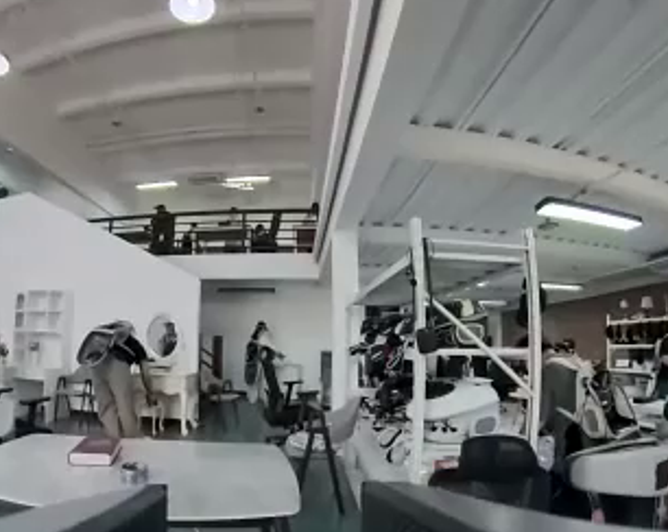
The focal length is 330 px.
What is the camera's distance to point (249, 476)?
0.92 metres

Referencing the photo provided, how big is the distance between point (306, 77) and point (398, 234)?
4263 millimetres

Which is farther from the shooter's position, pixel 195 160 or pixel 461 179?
pixel 195 160

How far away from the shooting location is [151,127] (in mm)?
7176

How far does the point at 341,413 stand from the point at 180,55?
6.80m

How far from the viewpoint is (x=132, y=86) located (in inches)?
234.82

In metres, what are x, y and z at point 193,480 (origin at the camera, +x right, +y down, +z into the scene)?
(-0.432, 0.677, 0.833)

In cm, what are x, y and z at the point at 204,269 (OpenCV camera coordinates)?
(-241.3, 1.2, 587.2)

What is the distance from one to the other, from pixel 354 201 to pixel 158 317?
10.355 ft

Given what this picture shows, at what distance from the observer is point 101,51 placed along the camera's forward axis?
491.0 centimetres

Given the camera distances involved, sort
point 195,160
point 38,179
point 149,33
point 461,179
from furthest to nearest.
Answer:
point 195,160, point 38,179, point 149,33, point 461,179

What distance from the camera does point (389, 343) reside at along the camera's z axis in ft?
5.44

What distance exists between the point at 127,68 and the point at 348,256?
602.3cm

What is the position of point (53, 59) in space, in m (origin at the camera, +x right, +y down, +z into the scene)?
(-4.985, -4.237, 4.525)

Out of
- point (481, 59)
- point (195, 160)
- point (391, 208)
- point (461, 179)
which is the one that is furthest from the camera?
point (195, 160)

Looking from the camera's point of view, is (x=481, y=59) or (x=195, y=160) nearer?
(x=481, y=59)

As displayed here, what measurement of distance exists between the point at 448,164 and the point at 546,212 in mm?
919

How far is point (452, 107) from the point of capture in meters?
2.19

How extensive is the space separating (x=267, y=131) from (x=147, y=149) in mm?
3266

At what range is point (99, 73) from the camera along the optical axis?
211.41 inches

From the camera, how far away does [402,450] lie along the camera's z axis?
136.1 centimetres

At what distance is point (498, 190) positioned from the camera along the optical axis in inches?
129.21

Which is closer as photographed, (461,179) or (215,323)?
(461,179)
